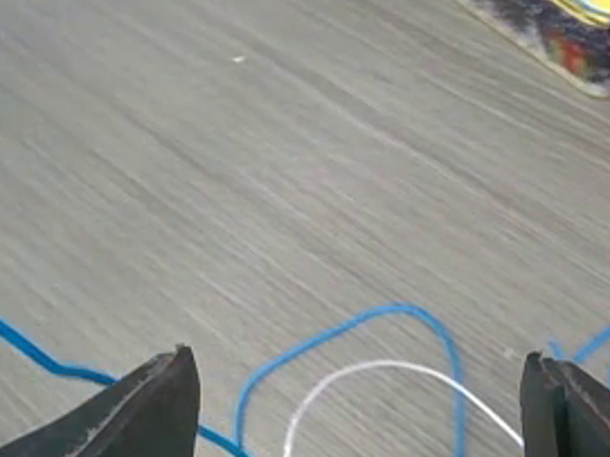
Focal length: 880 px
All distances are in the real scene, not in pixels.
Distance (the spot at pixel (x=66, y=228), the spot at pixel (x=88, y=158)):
3.8 centimetres
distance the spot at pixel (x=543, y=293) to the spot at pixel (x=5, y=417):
25.3 centimetres
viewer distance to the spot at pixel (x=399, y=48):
42.5 centimetres
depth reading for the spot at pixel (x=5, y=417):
41.9 centimetres
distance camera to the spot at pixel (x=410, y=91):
41.4 centimetres
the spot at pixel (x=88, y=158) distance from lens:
45.8 centimetres
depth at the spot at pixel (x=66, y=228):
44.7 centimetres
